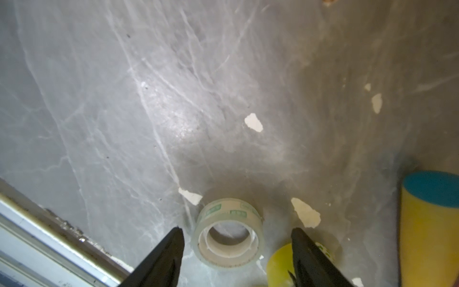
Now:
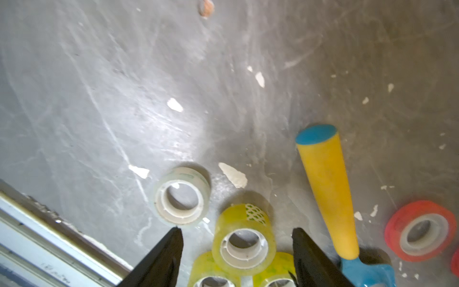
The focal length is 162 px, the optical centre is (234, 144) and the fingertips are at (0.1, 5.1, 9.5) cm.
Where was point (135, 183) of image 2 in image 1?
[183, 209]
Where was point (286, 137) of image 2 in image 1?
[385, 178]
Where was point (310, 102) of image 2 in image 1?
[430, 140]
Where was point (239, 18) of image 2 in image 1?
[376, 13]
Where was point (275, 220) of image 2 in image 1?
[339, 264]
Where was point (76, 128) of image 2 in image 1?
[116, 136]
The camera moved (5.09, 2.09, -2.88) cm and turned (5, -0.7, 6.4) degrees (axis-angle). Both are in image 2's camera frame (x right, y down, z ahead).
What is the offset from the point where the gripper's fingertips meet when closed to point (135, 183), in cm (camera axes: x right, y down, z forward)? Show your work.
Match in image 1: (183, 209)
Lens distortion: small
Corrected for the turn = (183, 209) rotated by (-5, 0.7, -6.4) degrees = (192, 231)
Shift in x = 192 − 135 = 57 px
Pixels from centre = 192 − 234 = -42 px
Depth = (focal length × move right − pixels from centre × move ahead) / shift = (162 × 5.09 − (-42) × (-2.88)) / 57 = (824.58 − 120.96) / 57 = 703.62 / 57 = 12.3 cm
Right of the camera ≈ -7.5 cm
Down from the camera ≈ 2.8 cm
From the fingertips = (right, down, depth) − fingertips = (-7.5, 2.8, 12.3) − (0.1, 5.1, 9.5) = (-7.6, -2.3, 2.8) cm
Would closing now pinch that exact spot? no
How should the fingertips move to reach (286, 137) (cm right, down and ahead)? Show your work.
Match in image 1: (385, 178)
Lens distortion: small
Corrected for the turn = (385, 178) rotated by (-5, 0.7, -6.4) degrees = (395, 176)
Shift in x = 395 − 286 = 109 px
Pixels from centre = 395 − 234 = 161 px
Depth = (focal length × move right − pixels from centre × move ahead) / shift = (162 × 5.09 − 161 × (-2.88)) / 109 = (824.58 − (-463.68)) / 109 = 1288.26 / 109 = 11.8 cm
Right of the camera = (x − centre x) × depth / focal length = (286 − 234) × 11.8 / 162 = 3.8 cm
Down from the camera = (y − centre y) × depth / focal length = (137 − 144) × 11.8 / 162 = -0.5 cm
From the fingertips = (right, down, depth) − fingertips = (3.8, -0.5, 11.8) − (0.1, 5.1, 9.5) = (3.7, -5.6, 2.3) cm
Would closing now pinch that exact spot? no
